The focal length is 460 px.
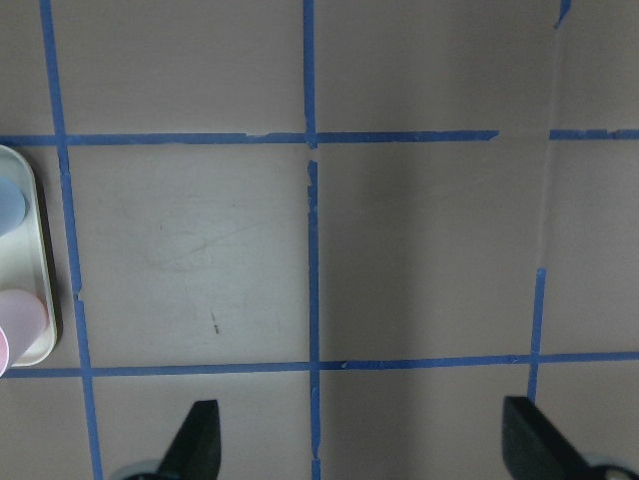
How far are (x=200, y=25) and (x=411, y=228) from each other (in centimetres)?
27.9

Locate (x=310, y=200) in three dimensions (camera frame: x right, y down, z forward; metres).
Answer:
(-0.008, -0.039, 0.464)

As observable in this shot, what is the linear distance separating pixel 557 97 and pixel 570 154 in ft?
0.192

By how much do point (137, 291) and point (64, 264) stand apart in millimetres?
76

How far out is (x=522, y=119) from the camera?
457 mm

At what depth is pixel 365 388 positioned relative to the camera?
50.6cm

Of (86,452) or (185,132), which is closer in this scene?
(185,132)

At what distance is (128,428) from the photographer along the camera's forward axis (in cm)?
50.4

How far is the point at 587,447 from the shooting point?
53.2cm

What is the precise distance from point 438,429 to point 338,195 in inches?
11.28

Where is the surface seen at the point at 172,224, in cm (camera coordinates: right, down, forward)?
(-14.6, -1.5, 46.3)

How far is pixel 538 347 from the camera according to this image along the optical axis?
505 mm

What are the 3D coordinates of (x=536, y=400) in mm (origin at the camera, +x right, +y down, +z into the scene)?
(243, 180, 518)

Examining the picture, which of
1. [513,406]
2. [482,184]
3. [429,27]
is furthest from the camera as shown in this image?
[482,184]

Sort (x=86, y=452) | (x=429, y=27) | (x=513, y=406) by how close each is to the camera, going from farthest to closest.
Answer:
1. (x=86, y=452)
2. (x=429, y=27)
3. (x=513, y=406)

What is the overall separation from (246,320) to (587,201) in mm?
373

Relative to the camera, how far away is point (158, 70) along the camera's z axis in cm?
43.5

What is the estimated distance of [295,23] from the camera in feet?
1.415

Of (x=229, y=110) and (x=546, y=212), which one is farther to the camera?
(x=546, y=212)

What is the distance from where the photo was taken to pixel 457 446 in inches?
20.67

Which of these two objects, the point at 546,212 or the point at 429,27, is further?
the point at 546,212

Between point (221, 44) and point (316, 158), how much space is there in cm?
13.7

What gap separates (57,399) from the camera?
1.623 ft
